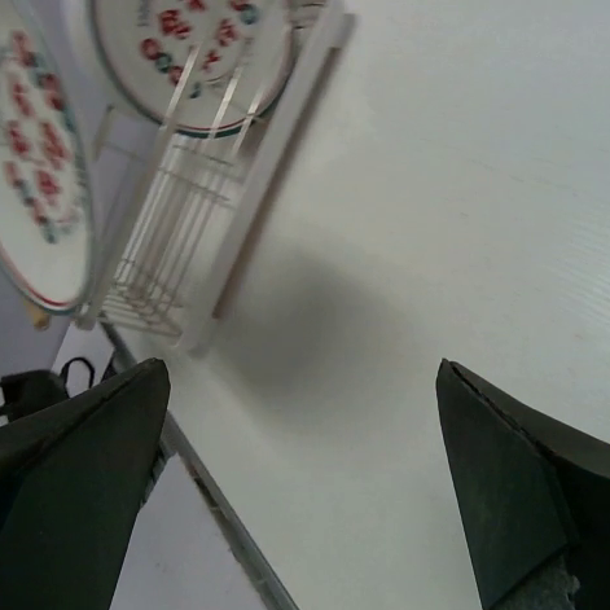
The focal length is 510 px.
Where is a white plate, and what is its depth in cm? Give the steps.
Position in the image: (135, 40)
Edge pixels: (83, 66), (290, 66)
Size in the image = 290 - 83 = 207 px
Real size: about 20.1 cm
Depth = focal length * real size / size in the image = 510 * 20.1 / 207 = 49.5 cm
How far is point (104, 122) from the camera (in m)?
0.57
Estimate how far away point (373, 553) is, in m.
0.38
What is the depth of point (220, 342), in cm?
57.5
